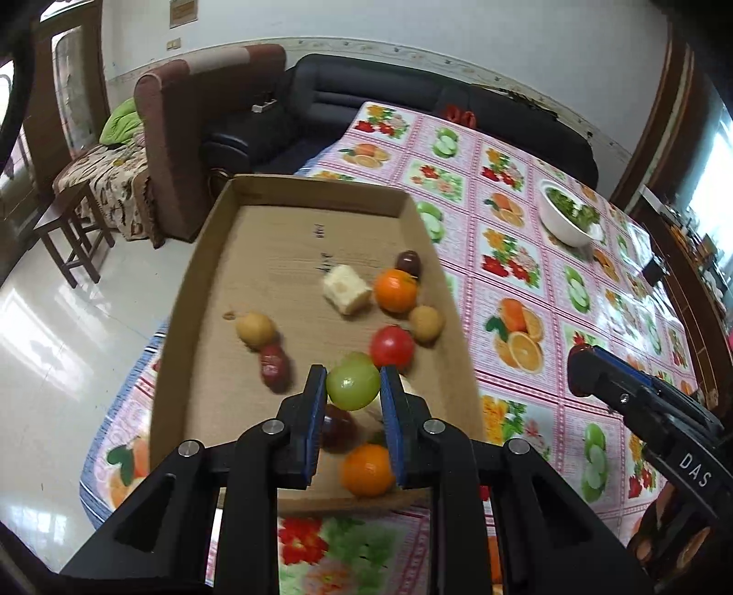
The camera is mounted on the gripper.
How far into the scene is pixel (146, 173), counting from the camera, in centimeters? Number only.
100.3
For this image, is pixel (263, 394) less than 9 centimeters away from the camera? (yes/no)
no
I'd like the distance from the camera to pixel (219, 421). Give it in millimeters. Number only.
164
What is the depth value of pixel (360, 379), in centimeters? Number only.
12.0
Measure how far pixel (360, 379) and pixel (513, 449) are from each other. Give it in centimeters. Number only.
7.1
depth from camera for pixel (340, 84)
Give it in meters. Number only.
1.169
